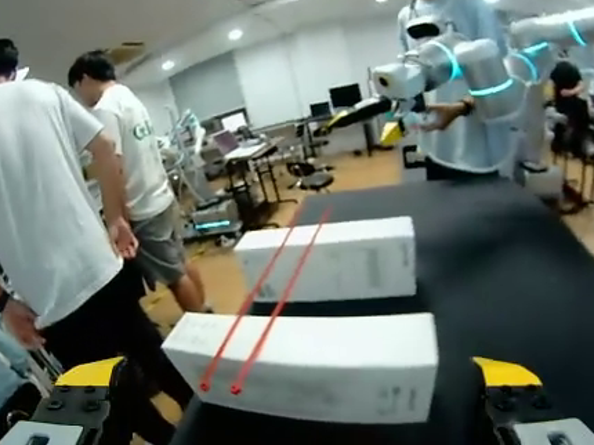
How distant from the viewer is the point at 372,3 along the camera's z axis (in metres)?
3.409

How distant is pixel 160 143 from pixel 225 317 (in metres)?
2.680

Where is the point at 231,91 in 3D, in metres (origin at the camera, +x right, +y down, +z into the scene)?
(-1.250, -2.505, 5.116)

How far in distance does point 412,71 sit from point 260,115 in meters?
5.155

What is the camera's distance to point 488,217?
22.54 inches

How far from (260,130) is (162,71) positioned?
7.370 ft

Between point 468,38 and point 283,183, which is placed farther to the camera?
point 283,183

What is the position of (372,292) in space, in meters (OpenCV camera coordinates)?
(0.117, 0.108, 0.438)

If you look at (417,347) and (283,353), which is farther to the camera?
(283,353)

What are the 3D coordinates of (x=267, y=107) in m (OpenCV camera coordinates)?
(-0.552, -2.148, 5.137)

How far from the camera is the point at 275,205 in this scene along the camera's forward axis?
129.72 inches

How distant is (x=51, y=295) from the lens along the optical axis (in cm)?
46.9

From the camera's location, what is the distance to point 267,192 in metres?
3.839

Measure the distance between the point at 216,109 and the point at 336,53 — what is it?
255.1cm

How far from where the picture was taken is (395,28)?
12.883ft

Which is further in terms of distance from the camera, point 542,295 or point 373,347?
point 542,295

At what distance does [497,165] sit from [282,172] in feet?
13.241

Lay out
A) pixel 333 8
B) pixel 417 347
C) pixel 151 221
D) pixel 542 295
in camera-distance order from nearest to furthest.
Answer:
pixel 417 347 → pixel 542 295 → pixel 151 221 → pixel 333 8

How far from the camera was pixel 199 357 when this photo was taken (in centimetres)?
26.2

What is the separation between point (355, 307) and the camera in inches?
17.10

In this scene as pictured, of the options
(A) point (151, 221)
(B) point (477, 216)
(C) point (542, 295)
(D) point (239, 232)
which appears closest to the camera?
(C) point (542, 295)

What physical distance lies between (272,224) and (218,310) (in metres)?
1.214

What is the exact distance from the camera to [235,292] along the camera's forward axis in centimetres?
196.6
